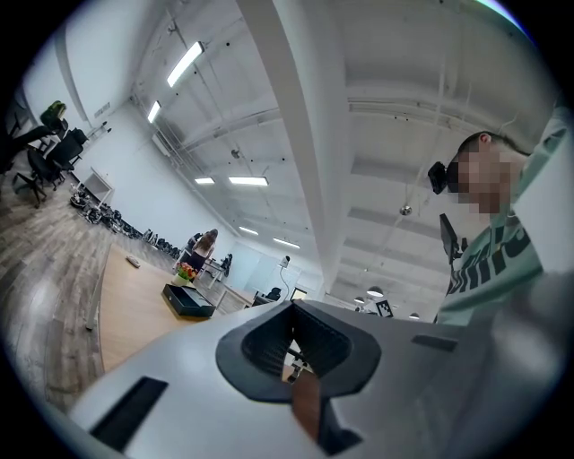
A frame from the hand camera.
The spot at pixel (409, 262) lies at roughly 363.6 centimeters from the camera.
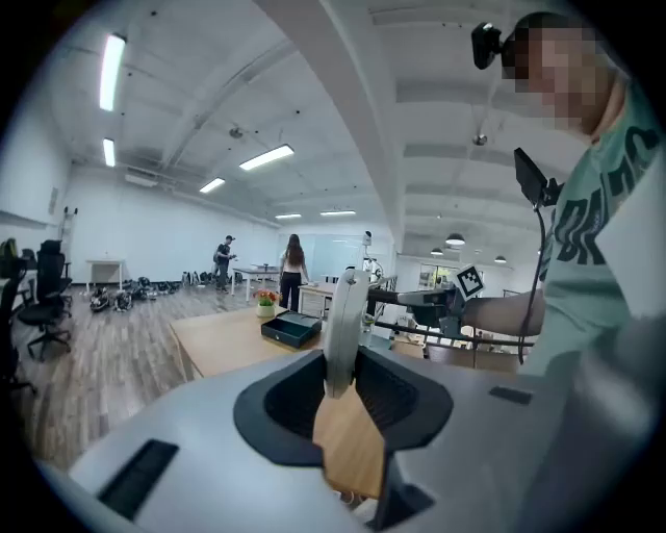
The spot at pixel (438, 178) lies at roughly 328.2 centimeters from the camera.
